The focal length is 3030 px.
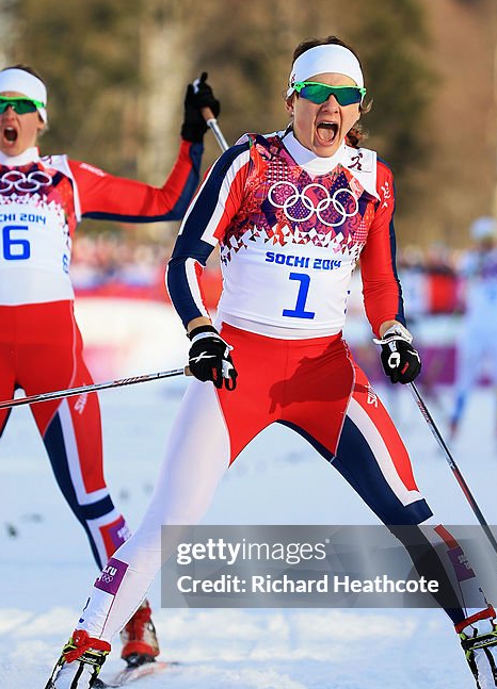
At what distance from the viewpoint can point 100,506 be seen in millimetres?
11073

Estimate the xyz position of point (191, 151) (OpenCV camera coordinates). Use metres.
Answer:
(-0.22, -0.75, 11.87)

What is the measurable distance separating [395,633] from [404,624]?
36 centimetres

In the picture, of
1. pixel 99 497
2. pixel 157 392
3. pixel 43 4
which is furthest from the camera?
pixel 43 4

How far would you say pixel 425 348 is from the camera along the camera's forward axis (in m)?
40.8

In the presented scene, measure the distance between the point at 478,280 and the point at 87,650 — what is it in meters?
18.5

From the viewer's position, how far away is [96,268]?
43680mm

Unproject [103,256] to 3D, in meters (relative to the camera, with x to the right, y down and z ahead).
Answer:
(-2.18, -1.33, 45.71)

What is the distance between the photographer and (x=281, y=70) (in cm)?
7743

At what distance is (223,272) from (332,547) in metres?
6.55

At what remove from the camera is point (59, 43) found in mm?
77487

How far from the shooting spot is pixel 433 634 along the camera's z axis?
40.8 ft

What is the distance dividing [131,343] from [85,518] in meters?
26.6

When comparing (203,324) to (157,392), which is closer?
(203,324)

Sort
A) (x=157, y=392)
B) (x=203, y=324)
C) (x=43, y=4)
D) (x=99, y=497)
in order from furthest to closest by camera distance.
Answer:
1. (x=43, y=4)
2. (x=157, y=392)
3. (x=99, y=497)
4. (x=203, y=324)

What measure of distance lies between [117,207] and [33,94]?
555 millimetres

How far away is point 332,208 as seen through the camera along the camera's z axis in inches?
371

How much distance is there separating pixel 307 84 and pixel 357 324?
3014 cm

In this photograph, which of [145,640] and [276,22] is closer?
[145,640]

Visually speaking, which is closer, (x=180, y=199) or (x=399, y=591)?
(x=180, y=199)

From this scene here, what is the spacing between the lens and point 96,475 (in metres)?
11.0

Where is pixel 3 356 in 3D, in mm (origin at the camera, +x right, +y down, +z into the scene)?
(-897, 43, 11106)

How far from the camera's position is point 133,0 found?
7915cm
